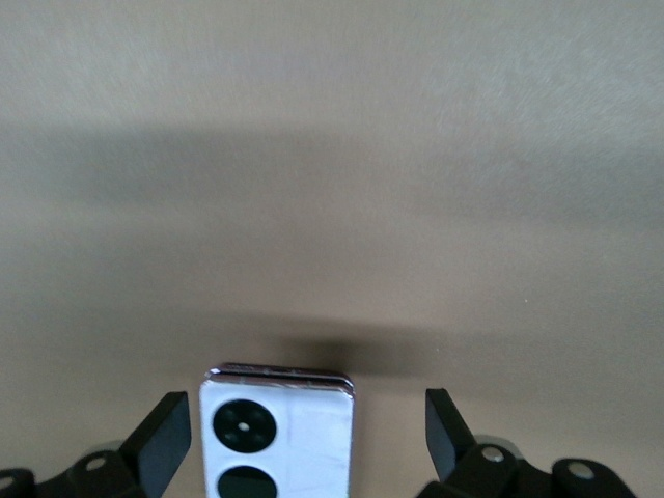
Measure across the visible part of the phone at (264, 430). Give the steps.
Real span ≈ 7.1 cm
Endpoints: (201, 430), (352, 430)
Apparent span = 352 - 201 = 151 px
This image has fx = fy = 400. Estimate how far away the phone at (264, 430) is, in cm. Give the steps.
Distance from the camera = focal length * real span / apparent span = 400 * 7.1 / 151 = 18.8 cm
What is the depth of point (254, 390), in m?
0.185
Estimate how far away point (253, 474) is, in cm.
19.5
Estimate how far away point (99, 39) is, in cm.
15.8
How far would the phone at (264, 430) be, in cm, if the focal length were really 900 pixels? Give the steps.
Distance from the camera = focal length * real span / apparent span = 900 * 7.1 / 151 = 42.3 cm
